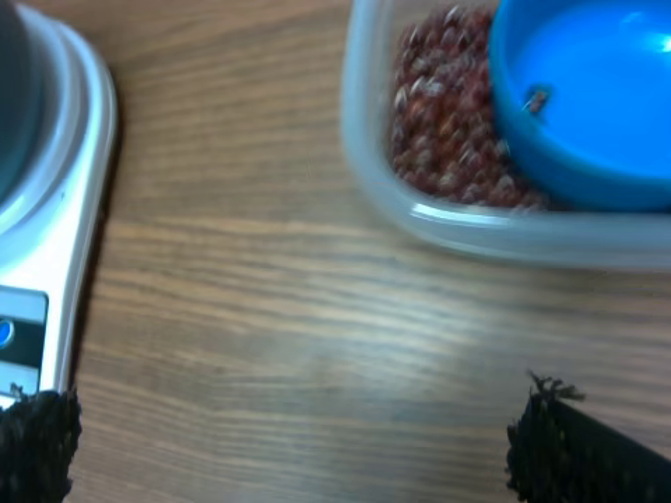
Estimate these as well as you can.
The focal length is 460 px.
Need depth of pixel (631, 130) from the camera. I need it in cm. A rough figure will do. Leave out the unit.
16

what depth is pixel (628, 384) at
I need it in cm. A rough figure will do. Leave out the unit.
18

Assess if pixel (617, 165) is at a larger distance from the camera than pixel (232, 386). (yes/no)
no

